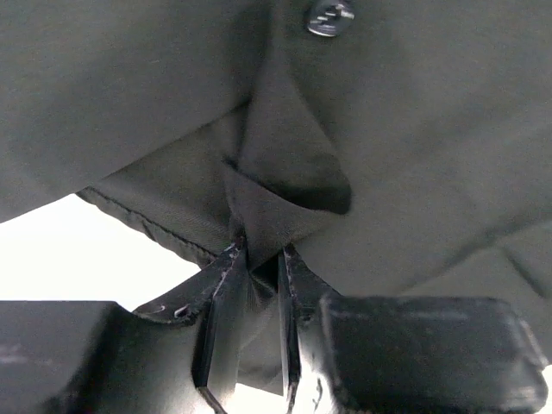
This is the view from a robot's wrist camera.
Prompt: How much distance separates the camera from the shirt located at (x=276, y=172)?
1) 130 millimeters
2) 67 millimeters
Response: 1

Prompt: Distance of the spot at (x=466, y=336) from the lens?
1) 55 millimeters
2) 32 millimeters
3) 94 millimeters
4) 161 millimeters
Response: 2

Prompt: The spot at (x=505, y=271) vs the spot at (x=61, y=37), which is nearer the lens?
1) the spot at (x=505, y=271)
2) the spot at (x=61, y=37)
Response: 2

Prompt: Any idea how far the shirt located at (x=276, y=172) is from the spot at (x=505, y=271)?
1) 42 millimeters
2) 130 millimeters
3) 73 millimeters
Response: 2

